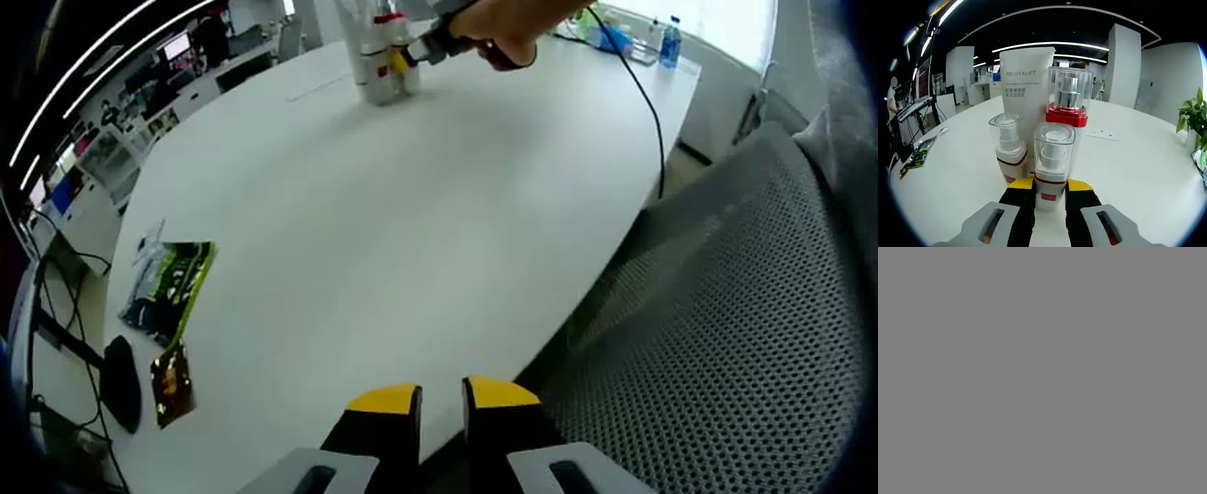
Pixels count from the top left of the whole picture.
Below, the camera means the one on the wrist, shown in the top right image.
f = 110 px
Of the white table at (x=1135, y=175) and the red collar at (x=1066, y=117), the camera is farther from the white table.
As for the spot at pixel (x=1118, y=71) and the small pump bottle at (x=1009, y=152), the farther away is the spot at pixel (x=1118, y=71).
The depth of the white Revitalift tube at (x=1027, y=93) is 97 millimetres.
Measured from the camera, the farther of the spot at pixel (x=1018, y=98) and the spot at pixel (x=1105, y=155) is the spot at pixel (x=1105, y=155).
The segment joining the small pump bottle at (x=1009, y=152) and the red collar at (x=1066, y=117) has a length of 61 millimetres.
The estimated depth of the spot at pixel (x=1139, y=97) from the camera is 2093 millimetres.
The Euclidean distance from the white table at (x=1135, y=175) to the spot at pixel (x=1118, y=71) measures 2552 millimetres.
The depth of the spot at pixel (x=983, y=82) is 2394 millimetres.
